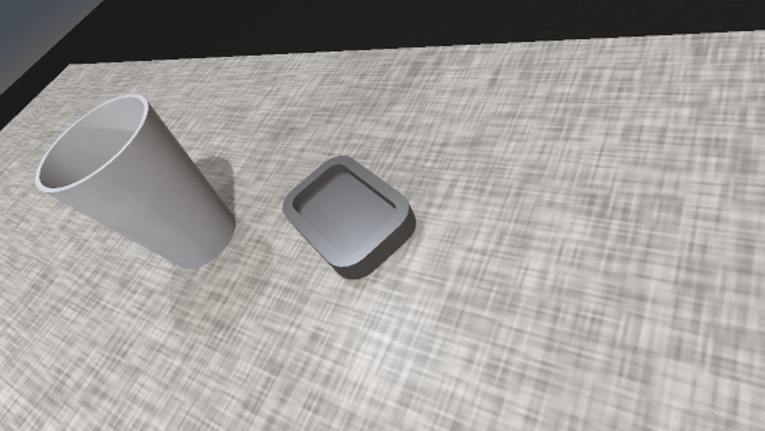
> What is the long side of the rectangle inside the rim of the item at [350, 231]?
around 0.07 metres
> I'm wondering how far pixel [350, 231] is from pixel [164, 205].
around 0.12 metres
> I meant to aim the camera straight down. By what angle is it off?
around 43 degrees
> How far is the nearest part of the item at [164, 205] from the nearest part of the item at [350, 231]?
around 0.05 metres
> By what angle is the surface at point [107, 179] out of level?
around 83 degrees
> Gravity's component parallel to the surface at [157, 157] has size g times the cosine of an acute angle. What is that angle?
around 7 degrees
